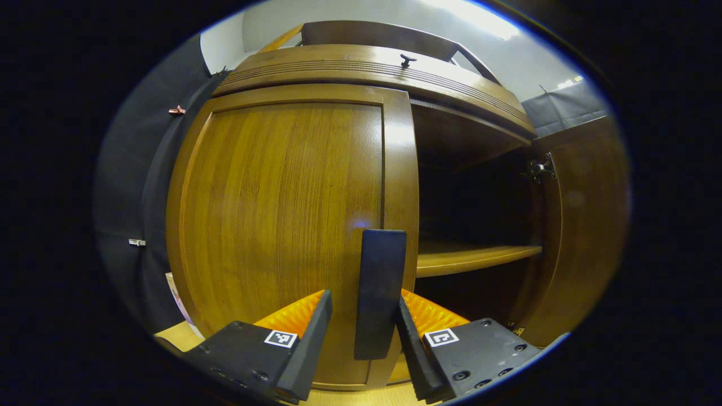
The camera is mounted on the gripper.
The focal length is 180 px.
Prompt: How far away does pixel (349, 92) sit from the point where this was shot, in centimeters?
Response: approx. 15.5 cm

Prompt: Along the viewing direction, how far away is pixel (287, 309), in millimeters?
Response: approx. 94 mm

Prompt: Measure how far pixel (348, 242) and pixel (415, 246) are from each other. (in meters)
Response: approx. 0.058 m

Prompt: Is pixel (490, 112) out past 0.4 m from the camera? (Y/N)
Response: N

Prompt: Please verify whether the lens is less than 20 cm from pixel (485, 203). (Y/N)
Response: N

